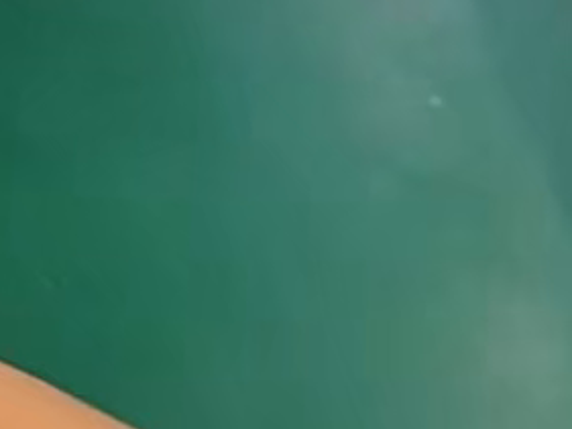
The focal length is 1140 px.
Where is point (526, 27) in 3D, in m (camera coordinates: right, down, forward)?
(0.096, -0.075, 0.454)

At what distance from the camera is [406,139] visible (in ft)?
1.43

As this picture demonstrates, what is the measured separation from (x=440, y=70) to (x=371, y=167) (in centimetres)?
5.3

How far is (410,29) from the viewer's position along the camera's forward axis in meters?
0.46

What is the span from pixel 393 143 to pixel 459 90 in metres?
0.04

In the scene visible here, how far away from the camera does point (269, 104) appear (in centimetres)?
44.7

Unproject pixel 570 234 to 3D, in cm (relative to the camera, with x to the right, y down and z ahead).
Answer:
(10.2, 0.7, 40.8)

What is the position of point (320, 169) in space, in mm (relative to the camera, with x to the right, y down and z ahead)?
(13, -17, 431)

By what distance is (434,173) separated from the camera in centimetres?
42.9

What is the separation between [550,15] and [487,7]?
26 mm

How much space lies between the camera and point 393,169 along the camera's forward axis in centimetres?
43.0

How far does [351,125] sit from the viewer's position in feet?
1.45

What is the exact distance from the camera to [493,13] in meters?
0.46

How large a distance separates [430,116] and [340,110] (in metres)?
0.04

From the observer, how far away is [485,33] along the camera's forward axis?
0.46 m

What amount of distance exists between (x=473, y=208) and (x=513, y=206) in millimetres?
15

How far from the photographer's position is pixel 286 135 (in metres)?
0.44
